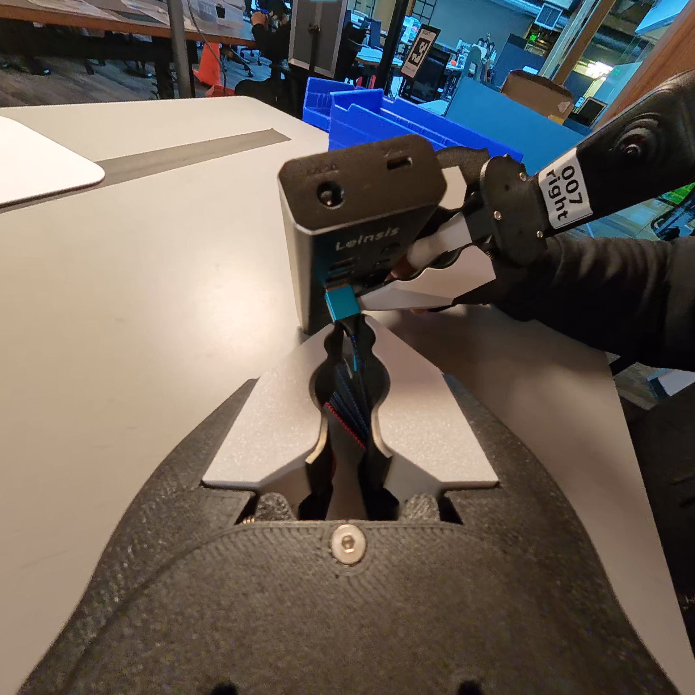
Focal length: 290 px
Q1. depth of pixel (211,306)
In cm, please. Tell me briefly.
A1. About 23.6 cm.

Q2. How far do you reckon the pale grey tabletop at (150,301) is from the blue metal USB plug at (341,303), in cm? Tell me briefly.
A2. Roughly 17.2 cm in a straight line.

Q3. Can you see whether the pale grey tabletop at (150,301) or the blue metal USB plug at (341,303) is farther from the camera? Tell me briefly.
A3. The more distant is the pale grey tabletop.

